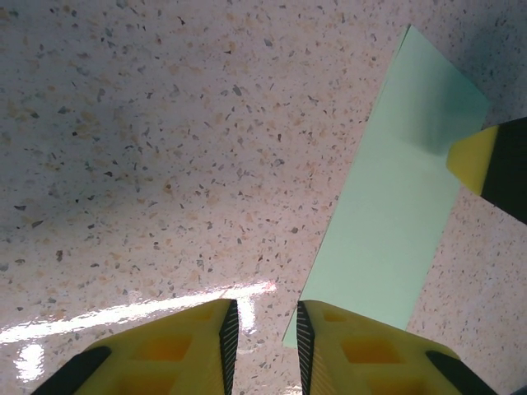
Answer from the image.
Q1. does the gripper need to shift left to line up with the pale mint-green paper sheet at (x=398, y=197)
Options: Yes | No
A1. No

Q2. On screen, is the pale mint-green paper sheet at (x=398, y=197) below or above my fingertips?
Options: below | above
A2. above

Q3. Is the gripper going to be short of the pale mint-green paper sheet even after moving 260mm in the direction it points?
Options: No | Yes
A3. No

